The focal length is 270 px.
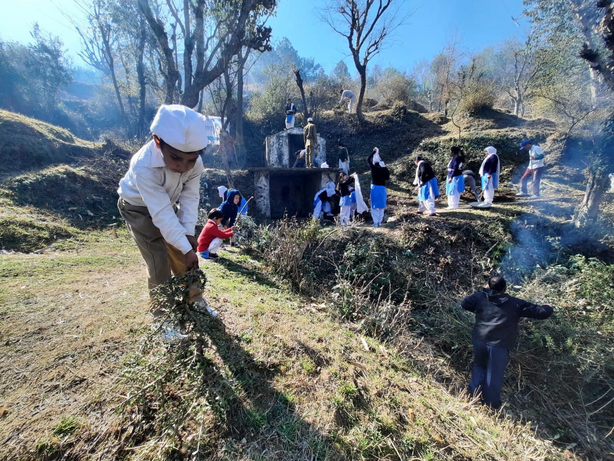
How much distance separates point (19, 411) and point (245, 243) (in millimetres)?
4838

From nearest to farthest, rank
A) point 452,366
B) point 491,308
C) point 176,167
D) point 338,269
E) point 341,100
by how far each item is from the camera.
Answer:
point 176,167 → point 491,308 → point 452,366 → point 338,269 → point 341,100

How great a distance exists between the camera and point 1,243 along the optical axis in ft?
16.6

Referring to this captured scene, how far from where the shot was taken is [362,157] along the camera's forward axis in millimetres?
15258

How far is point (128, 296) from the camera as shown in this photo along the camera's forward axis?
349cm

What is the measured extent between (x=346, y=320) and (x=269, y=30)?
38.6 ft

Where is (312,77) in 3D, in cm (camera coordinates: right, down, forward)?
(66, -1685, 2994)

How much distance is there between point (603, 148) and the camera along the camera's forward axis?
5453 mm

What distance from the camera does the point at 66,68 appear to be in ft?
69.7

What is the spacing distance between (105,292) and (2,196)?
598 centimetres

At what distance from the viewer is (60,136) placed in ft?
31.9

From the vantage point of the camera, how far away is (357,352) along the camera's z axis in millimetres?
3373

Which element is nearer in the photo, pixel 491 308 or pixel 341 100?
pixel 491 308

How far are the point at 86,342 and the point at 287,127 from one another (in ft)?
47.7

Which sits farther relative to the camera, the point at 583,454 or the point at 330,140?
the point at 330,140

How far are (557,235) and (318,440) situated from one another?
23.5 ft

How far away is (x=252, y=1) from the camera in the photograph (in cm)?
833

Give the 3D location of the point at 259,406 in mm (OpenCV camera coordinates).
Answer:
(-388, 1442, 2227)

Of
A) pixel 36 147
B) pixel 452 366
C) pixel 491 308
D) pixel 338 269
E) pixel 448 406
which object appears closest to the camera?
pixel 448 406

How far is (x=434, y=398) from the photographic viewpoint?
2.98m

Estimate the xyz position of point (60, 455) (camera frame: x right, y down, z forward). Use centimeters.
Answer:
(-152, 139, 167)

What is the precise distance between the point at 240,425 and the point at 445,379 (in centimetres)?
346

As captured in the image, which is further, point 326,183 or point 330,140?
point 330,140
